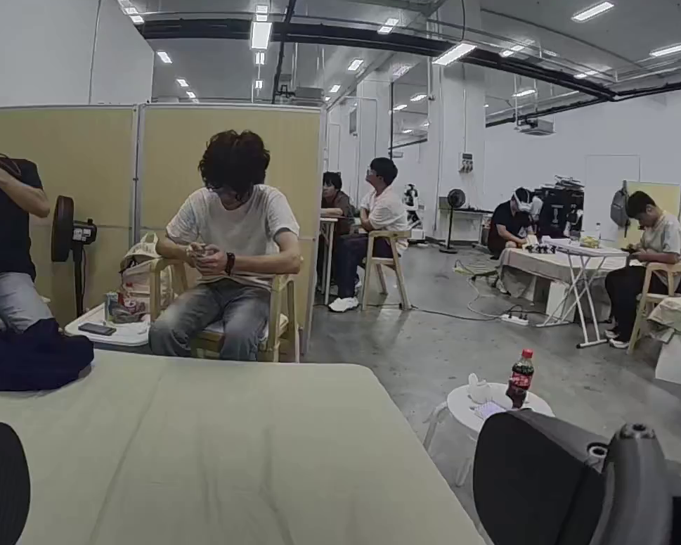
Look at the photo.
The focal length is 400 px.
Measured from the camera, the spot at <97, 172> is 180 cm away.
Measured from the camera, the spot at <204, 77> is 626 cm away.
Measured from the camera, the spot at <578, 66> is 752 cm away.
